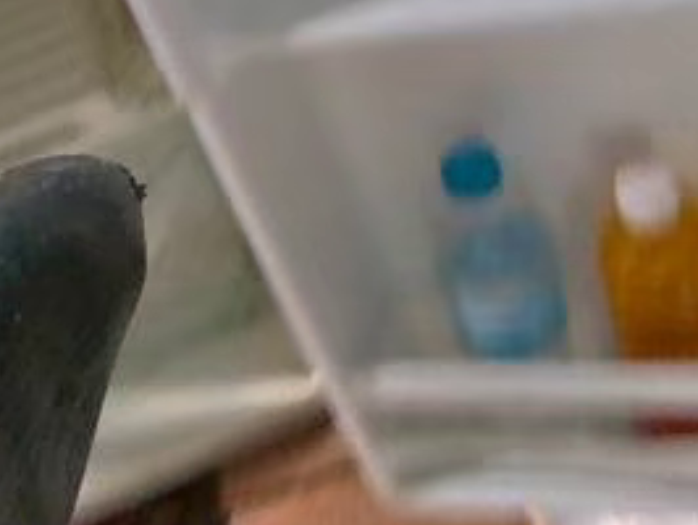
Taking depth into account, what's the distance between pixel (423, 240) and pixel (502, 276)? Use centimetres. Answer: 4.5
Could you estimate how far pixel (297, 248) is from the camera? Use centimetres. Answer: 51.9
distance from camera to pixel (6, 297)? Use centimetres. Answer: 7.4
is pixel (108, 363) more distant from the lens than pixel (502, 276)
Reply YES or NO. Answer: NO.
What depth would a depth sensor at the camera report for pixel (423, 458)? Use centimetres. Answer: 62.3
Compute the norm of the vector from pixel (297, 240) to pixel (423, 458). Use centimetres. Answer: 17.6
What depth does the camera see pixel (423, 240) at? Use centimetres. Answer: 55.6
